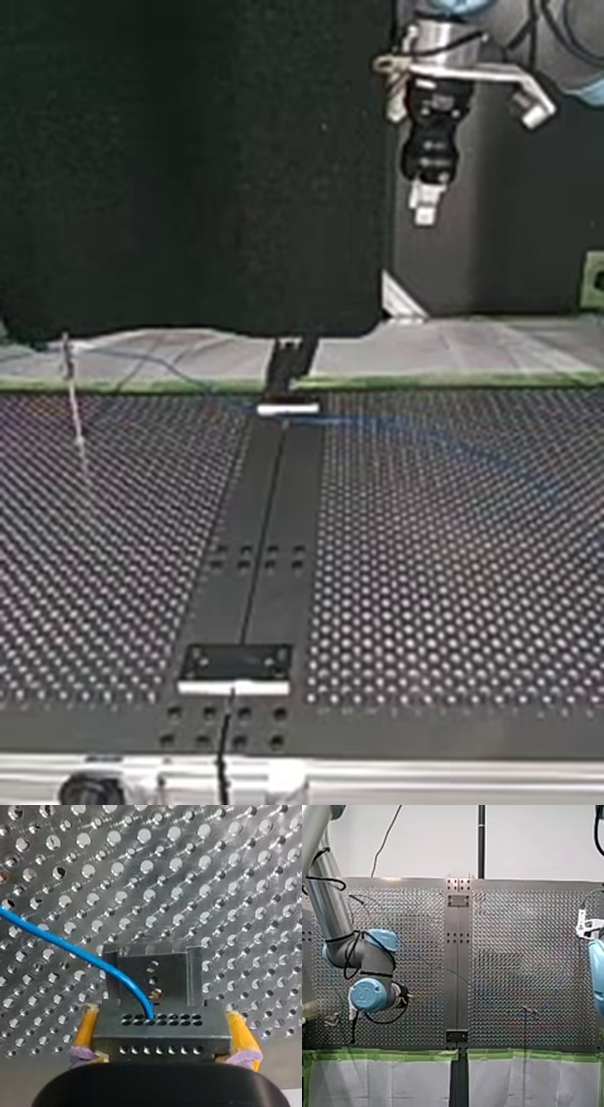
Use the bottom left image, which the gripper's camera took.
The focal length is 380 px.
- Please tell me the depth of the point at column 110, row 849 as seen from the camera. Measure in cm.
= 25.7
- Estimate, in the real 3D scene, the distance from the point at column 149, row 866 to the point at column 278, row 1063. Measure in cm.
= 21.2
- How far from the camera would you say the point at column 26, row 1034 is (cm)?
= 32.1
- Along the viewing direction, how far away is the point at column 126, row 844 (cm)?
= 25.6
